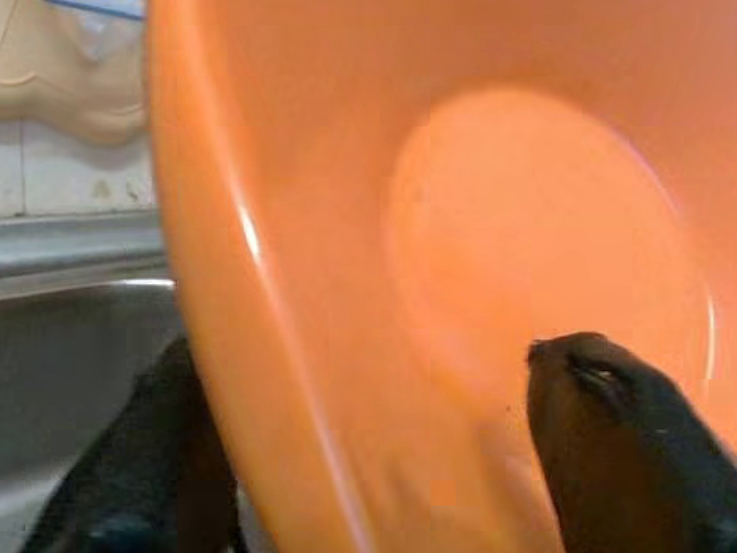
what depth is the spot at (459,300) at
I need it in centimetres.
11.9
What is the depth value of the spot at (22,293), in centimetres?
39.1
Is the spot at (399,285) less than 23 cm from the camera? Reply YES or NO.
YES
How far is the spot at (128,214) from the spot at (456,433), in centimetres?
47.3
Give me the direct distance from the spot at (399,285) to the spot at (459,300). I need it in centimetres.
1.5
